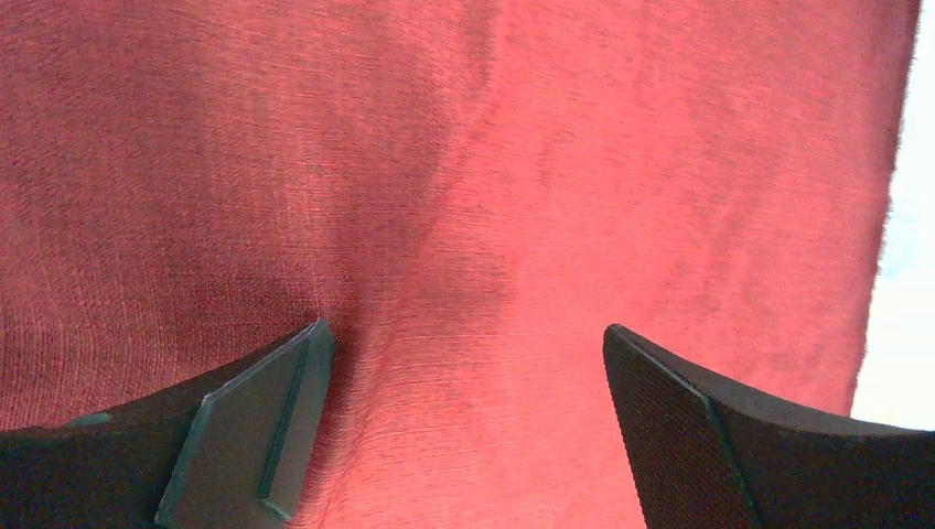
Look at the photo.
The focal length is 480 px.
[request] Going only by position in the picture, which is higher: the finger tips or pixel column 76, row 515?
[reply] the finger tips
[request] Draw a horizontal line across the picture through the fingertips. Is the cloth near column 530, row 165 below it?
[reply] no
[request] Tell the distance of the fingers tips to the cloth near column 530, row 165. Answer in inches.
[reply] around 2.9 in
